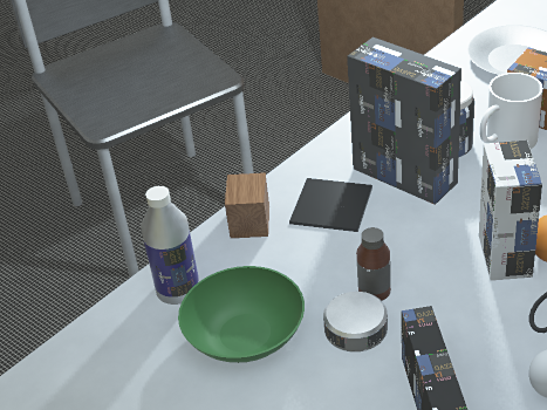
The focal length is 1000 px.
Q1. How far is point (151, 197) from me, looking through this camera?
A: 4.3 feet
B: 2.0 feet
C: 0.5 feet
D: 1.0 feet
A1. A

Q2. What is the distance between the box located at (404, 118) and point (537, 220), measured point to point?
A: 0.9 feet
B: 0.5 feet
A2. A

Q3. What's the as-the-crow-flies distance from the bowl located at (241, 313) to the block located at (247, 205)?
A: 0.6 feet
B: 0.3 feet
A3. A

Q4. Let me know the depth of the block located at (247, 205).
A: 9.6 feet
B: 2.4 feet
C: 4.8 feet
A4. C

